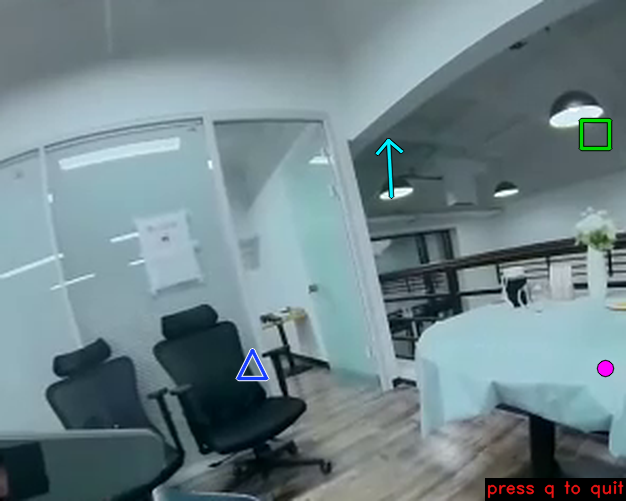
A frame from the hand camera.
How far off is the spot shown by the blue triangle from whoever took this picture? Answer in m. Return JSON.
{"value_m": 2.08}
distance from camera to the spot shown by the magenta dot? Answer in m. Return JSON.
{"value_m": 0.39}
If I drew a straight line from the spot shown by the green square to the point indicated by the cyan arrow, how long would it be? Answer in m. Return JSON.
{"value_m": 3.64}
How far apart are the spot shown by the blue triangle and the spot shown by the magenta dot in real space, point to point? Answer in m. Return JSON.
{"value_m": 2.02}
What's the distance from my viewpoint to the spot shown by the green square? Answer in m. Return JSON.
{"value_m": 4.41}
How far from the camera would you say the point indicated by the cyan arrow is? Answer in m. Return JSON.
{"value_m": 5.77}
